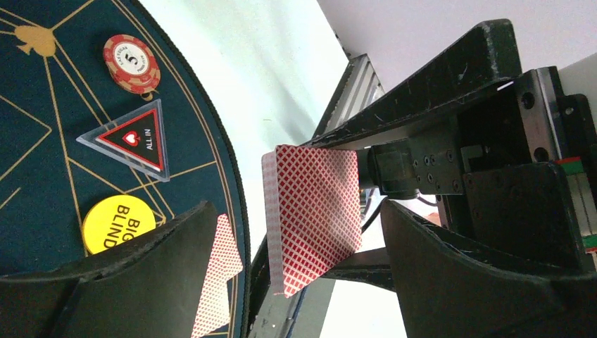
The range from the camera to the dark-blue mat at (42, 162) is 20.0 cm.
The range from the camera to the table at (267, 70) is 40.1 cm.
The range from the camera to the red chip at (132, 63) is 24.8 cm.
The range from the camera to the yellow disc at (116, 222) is 22.5 cm.
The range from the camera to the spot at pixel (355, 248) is 18.5 cm.
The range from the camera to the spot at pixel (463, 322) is 7.3 cm.
